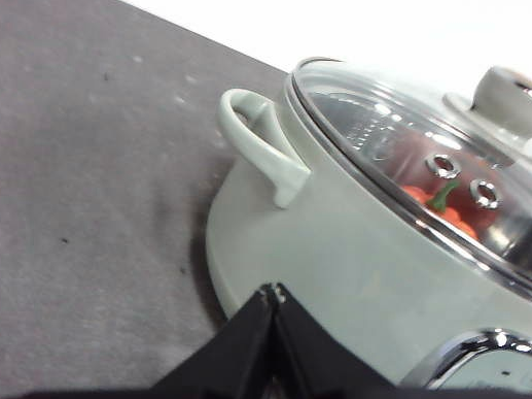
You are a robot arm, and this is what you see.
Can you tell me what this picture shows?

It shows a pale green pot, resembling a slow cooker, with a clear lid, sitting on a dark grey-brown surface.

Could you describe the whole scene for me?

A pale green cooking pot with a looped side handle and a see-through lid fills the right side of the view, and some red and orange items with a bit of green are visible inside it. It rests on a dark, speckled grey-brown surface, with a bright white area behind. The dark tips of a gripper poke in at the bottom edge.

In this image, how far are the gripper's fingertips from the steamer seen at x=346, y=257? Reply in plain English.

Straight-line range from the fingertips to the steamer seen at x=346, y=257: 8 centimetres.

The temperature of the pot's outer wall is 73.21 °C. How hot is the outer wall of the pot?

The pot's outer wall is at 73.21 °C.

